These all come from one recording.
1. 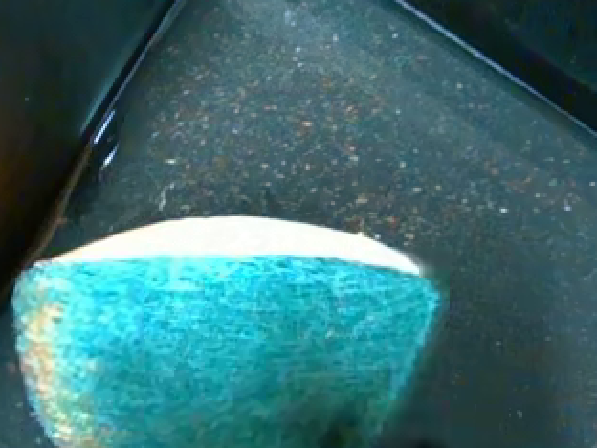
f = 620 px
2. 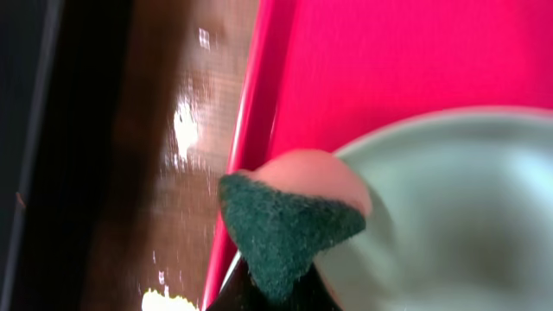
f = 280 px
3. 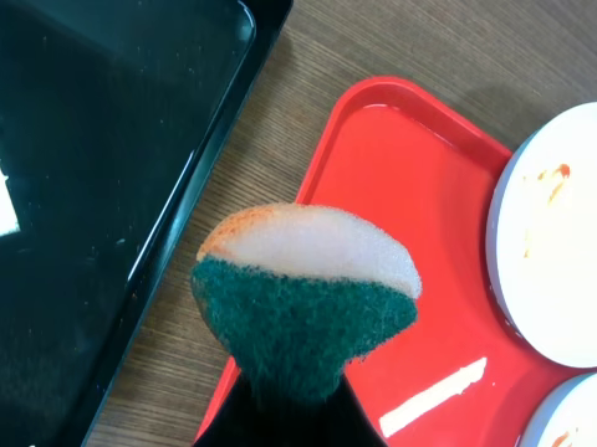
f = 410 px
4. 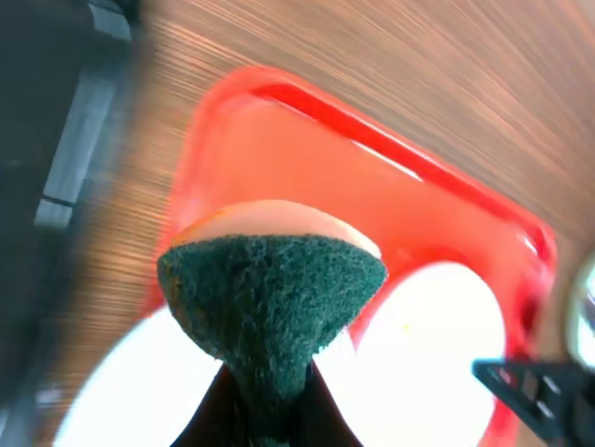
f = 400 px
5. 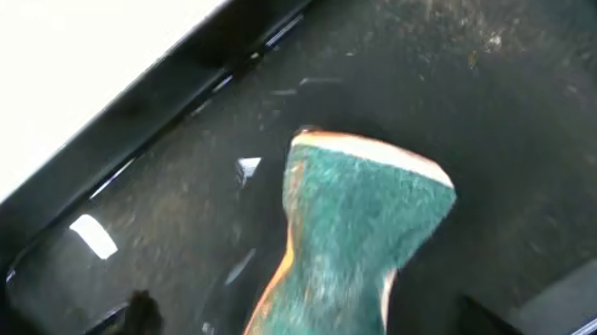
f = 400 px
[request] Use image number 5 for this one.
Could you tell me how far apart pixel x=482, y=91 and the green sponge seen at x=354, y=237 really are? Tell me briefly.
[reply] Somewhere around 3.0 inches.
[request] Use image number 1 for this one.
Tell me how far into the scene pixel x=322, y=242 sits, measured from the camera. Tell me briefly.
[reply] 4.2 inches, roughly.
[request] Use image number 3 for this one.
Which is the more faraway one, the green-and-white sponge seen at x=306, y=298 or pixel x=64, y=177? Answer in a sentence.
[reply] Pixel x=64, y=177 lies farther out.
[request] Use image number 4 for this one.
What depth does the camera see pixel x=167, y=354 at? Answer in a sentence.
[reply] It's roughly 8.8 inches from the lens.
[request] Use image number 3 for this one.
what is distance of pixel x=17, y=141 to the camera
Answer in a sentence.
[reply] It's 7.2 inches away.
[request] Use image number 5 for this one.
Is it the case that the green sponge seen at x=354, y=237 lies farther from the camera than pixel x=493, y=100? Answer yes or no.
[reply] No
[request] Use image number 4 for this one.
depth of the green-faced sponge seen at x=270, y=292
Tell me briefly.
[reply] Looks like 2.9 inches.
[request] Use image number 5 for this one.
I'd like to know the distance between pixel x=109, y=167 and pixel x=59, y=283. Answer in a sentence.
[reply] It's about 2.3 inches.
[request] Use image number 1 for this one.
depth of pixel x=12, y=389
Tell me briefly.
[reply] Maybe 3.9 inches.
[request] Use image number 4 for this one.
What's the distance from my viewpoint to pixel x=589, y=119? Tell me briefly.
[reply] Somewhere near 19.3 inches.
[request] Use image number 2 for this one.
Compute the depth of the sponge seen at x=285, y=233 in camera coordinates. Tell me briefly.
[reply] Somewhere near 2.6 inches.
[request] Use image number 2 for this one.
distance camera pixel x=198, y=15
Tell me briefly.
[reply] Roughly 4.6 inches.
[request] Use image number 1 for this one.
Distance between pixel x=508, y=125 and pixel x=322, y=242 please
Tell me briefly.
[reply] Best guess: 1.6 inches.
